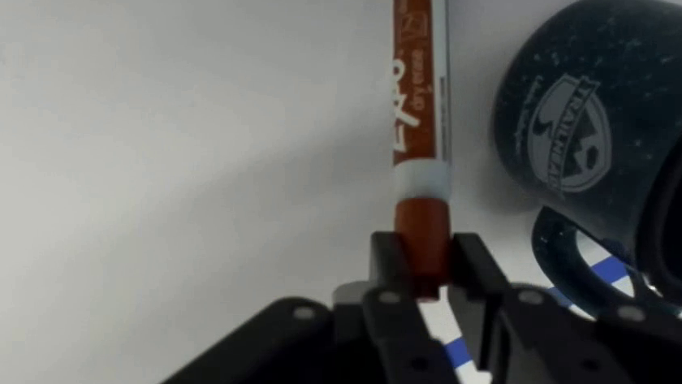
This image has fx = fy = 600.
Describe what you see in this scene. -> A black gripper reaches in from the bottom, with its fingers on either side of the cap of a reddish-orange Expo dry erase marker. A dark speckled mug with a pale logo lies at the right on a white surface. Part of a blue and white pattern shows near the bottom right.
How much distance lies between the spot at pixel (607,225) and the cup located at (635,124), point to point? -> ~3.6 centimetres
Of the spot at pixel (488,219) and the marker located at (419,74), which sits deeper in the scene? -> the spot at pixel (488,219)
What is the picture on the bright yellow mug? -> The mug is dark blue, with a pale shield-shaped logo.
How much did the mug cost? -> I can't tell the mug's price from the photo.
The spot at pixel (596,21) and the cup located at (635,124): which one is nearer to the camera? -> the cup located at (635,124)
